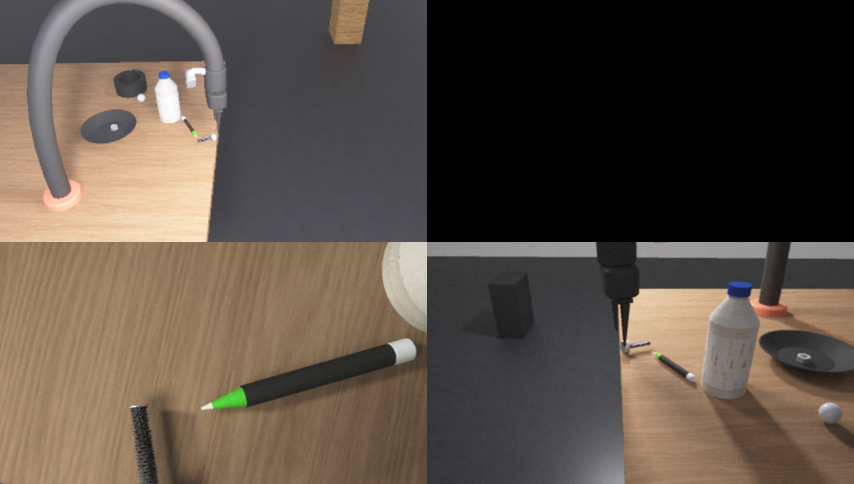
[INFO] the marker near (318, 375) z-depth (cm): 18.7
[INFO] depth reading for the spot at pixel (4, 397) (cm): 18.3
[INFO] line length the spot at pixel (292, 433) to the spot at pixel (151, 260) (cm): 11.3
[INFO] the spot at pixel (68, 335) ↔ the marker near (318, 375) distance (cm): 12.5
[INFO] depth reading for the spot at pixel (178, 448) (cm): 18.8
